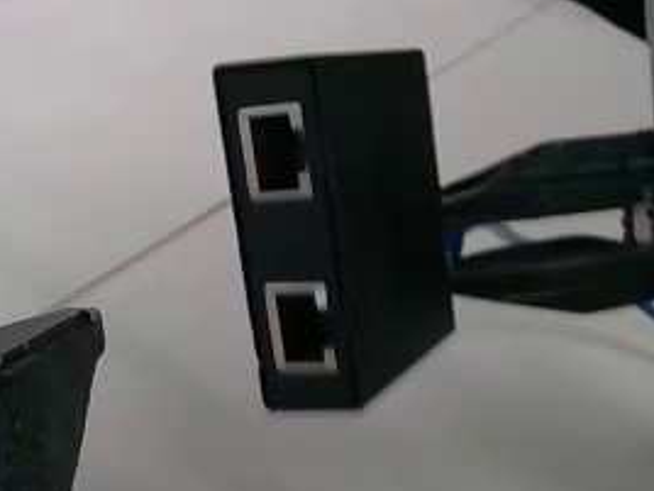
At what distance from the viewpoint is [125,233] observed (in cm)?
32.9

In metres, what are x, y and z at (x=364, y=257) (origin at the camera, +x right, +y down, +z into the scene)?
(0.006, 0.002, 0.156)

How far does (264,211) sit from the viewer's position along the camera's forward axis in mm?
152

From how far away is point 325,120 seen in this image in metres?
0.149

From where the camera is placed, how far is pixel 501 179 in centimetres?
20.6

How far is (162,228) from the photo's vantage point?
0.338 metres

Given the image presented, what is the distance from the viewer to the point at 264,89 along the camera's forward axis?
5.88 inches

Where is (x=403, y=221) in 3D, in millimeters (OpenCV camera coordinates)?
(13, -4, 169)

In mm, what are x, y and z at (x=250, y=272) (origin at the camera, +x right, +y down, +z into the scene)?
(-12, 4, 154)

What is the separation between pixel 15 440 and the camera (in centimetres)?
7.7

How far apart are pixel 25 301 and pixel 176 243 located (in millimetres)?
63

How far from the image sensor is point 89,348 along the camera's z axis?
0.312ft

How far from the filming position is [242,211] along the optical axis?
0.502 ft
